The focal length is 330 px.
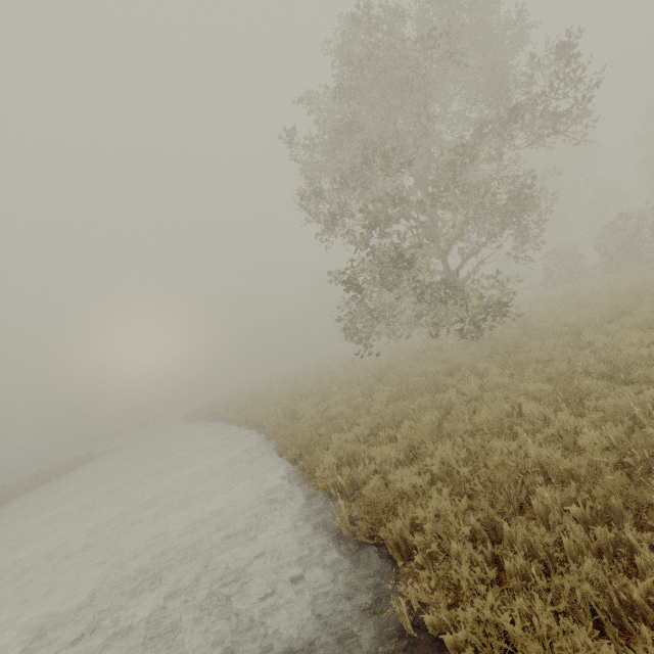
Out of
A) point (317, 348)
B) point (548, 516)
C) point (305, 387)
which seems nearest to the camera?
point (548, 516)

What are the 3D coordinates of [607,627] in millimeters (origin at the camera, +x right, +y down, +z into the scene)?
(2074, 2225, 2418)

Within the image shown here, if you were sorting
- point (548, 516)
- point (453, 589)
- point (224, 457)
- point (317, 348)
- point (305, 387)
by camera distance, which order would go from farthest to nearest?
1. point (317, 348)
2. point (305, 387)
3. point (224, 457)
4. point (548, 516)
5. point (453, 589)

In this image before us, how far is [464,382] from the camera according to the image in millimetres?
9078

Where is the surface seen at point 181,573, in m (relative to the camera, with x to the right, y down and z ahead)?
(-2.59, 4.39, 5.82)

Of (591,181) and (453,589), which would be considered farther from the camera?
(591,181)

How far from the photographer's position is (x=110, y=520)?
10828 mm

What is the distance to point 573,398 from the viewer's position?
585cm

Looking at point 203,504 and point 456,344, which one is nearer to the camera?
point 203,504

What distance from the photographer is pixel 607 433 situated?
4277 mm

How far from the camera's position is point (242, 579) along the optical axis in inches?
194

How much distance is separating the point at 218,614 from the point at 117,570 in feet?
13.8

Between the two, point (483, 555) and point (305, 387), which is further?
point (305, 387)

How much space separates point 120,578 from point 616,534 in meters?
8.29

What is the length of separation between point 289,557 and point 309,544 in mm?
339

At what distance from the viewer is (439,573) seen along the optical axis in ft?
10.9

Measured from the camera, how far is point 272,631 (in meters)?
3.75

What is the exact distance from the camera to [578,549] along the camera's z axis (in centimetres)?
296

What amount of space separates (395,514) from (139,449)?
29.5 meters

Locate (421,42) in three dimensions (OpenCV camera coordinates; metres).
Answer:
(2.88, -8.66, 9.95)

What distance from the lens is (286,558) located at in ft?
16.5
